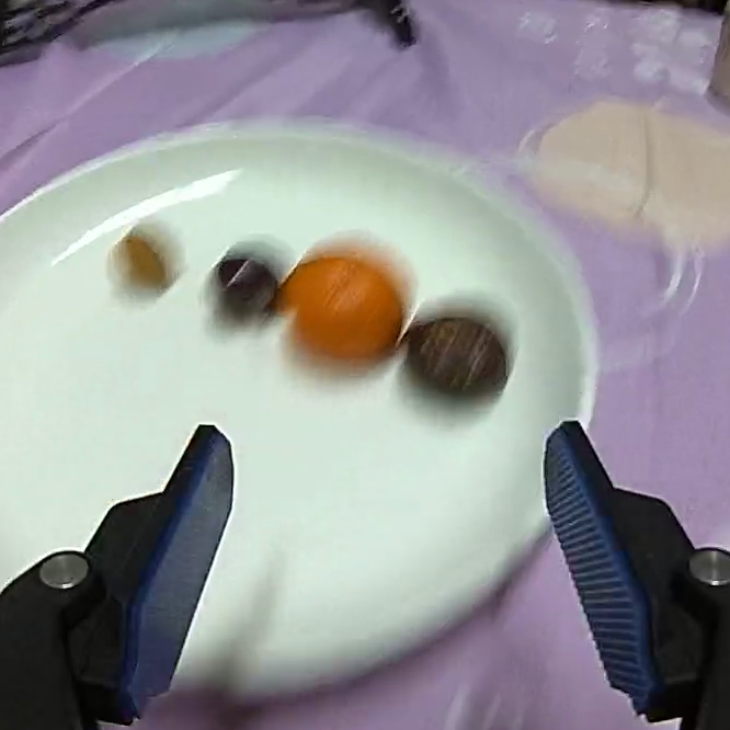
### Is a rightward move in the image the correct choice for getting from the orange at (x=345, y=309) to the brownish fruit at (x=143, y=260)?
No

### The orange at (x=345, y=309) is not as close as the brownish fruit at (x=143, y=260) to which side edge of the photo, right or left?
Left

